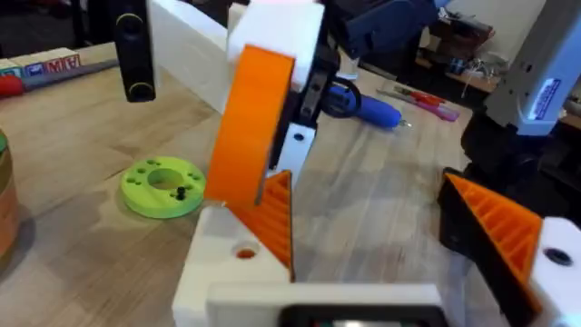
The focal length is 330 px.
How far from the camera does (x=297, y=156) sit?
23.1 centimetres

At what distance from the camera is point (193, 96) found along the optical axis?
58.0 cm

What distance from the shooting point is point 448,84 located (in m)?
1.910

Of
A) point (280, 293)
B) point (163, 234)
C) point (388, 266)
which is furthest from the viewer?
point (388, 266)

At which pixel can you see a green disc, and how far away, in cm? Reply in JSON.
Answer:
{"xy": [163, 185], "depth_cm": 38.4}

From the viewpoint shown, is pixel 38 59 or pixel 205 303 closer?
pixel 205 303

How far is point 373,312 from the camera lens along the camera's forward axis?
7.7cm

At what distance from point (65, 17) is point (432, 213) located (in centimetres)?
352.1

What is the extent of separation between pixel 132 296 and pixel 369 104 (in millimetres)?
515

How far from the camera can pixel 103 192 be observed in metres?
0.359

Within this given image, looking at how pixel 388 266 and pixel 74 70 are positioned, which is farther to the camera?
pixel 74 70

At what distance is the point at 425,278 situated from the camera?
1.211 feet

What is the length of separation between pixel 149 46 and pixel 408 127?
56.3 cm

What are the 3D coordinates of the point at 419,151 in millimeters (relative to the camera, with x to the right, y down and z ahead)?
(246, -29, 617)

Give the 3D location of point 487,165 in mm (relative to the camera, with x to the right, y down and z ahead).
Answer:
(247, -1, 408)

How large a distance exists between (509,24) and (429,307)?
2.481 m

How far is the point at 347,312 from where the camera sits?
7.7 cm

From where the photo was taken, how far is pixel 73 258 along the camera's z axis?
0.955 ft

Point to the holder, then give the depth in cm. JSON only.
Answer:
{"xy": [138, 193], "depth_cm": 34.5}
